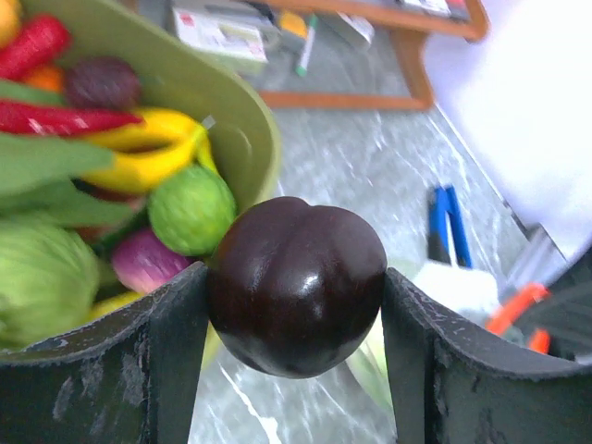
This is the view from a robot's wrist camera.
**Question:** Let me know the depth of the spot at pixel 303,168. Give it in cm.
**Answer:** 56 centimeters

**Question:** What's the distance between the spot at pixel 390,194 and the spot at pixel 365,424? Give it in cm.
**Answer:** 33 centimeters

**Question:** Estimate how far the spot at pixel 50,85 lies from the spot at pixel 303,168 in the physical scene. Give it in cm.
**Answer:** 31 centimeters

